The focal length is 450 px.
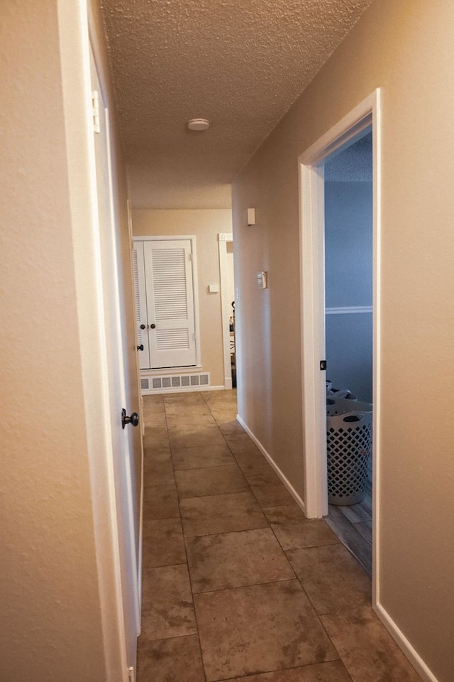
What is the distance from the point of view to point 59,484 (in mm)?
933

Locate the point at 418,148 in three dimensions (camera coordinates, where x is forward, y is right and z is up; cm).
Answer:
(147, 62, 62)

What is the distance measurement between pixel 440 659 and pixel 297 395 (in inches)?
60.7

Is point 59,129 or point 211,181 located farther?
point 211,181

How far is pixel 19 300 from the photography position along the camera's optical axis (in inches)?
34.6

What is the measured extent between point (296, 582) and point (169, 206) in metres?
4.71

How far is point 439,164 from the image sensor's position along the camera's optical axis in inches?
54.3

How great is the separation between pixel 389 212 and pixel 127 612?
165 centimetres

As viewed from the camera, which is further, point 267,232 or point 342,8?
point 267,232

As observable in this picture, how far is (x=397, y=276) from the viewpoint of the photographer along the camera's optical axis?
1.63 m

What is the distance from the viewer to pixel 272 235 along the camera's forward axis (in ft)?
10.5

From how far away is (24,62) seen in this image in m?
0.83

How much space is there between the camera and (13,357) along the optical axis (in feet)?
2.92

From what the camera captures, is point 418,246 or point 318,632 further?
point 318,632

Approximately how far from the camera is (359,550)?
7.89ft

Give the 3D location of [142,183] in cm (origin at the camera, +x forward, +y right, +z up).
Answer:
(439, -82, 152)

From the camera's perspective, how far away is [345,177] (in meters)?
4.27

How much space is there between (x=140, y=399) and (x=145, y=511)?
1461mm

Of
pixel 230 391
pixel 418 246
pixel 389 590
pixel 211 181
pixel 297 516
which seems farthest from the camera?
pixel 230 391

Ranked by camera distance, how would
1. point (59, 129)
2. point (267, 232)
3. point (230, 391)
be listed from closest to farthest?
point (59, 129) → point (267, 232) → point (230, 391)

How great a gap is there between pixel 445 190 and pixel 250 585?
188 cm

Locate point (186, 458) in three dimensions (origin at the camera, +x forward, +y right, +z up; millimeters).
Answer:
(3850, -346, -995)

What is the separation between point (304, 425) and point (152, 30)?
6.85ft
